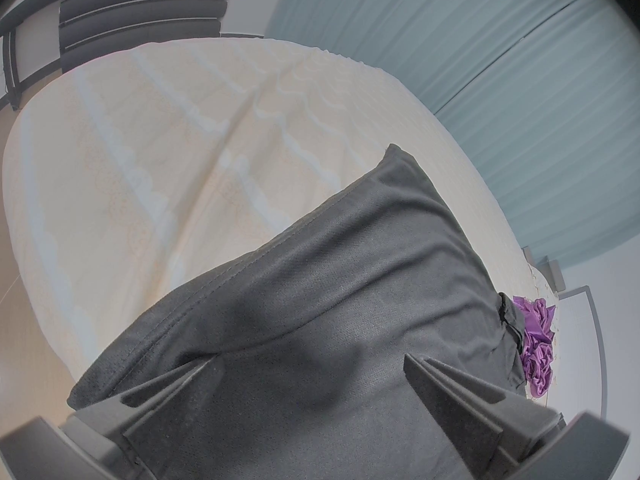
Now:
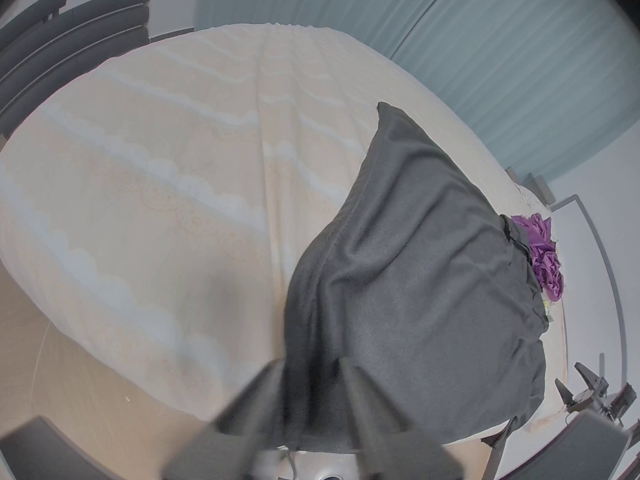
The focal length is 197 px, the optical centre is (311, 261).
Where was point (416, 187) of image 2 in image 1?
[390, 237]
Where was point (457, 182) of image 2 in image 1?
[454, 246]
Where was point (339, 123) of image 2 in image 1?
[327, 152]
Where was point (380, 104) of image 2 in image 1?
[391, 146]
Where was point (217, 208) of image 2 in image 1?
[144, 204]
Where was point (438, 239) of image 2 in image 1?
[398, 303]
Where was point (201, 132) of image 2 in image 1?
[175, 130]
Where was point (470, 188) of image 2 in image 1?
[470, 256]
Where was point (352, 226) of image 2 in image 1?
[268, 259]
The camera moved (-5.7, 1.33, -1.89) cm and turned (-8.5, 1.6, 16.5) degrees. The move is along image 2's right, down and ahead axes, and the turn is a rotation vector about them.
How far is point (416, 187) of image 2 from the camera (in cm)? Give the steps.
In image 1: (390, 237)
Lens distortion: too large to triangulate
Depth by eye ≈ 19.1 cm
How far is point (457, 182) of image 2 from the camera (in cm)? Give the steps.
In image 1: (454, 246)
Lens distortion: too large to triangulate
Depth by eye ≈ 26.7 cm
